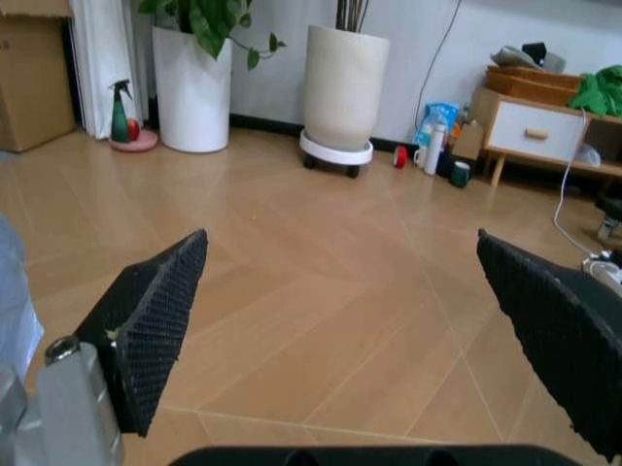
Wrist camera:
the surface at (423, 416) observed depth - 665 mm.
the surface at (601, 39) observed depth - 1876 mm.
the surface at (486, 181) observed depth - 1926 mm.
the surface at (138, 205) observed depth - 1122 mm.
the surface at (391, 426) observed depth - 637 mm.
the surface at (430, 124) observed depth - 1912 mm.
